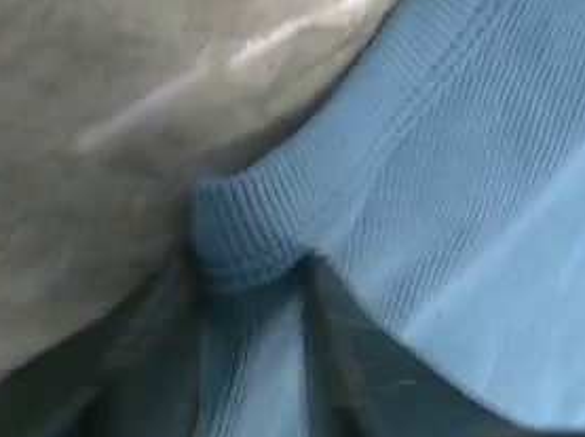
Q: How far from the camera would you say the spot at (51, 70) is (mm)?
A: ~123mm.
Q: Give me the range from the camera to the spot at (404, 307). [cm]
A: ~17.9cm.
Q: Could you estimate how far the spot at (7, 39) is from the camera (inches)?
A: ~4.6in.
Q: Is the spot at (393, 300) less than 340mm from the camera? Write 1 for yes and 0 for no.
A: 1
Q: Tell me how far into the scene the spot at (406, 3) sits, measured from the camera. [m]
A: ~0.150m.
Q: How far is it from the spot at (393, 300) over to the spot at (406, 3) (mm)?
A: ~63mm.
